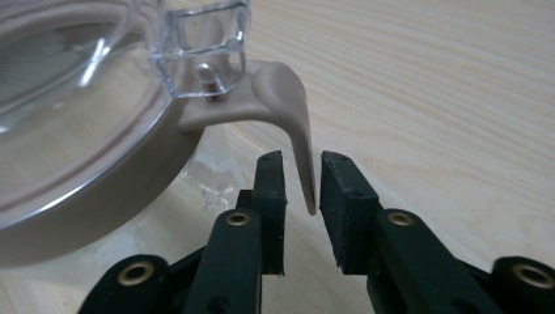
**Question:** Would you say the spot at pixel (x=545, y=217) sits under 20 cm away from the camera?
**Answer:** Yes

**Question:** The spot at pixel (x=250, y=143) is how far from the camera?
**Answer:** Roughly 16.9 cm

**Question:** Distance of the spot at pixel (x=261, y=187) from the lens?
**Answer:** Roughly 7.9 cm

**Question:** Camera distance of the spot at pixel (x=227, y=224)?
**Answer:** Roughly 6.7 cm

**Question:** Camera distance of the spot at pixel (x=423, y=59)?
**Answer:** Roughly 19.5 cm

